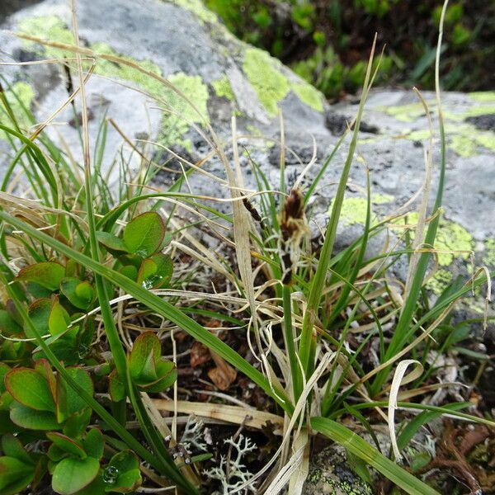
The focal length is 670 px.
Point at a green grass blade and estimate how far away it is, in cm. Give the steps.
Position in the image: (328, 243)
Edge pixels: (306, 374), (373, 45)
Apparent span = sqrt((373 - 306)^2 + (374 - 45)^2) = 336 px
Real span ≈ 10.5 cm
Depth = focal length * real span / apparent span = 670 * 10.5 / 336 = 20.9 cm
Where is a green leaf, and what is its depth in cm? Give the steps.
Position in the image: (71, 395)
Edge pixels: (60, 421), (83, 370)
Apparent span = sqrt((83 - 60)^2 + (421 - 370)^2) = 56 px
Real span ≈ 1.8 cm
Depth = focal length * real span / apparent span = 670 * 1.8 / 56 = 21.5 cm
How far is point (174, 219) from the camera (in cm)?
30.3
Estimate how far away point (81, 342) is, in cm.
22.9
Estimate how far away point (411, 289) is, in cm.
24.8
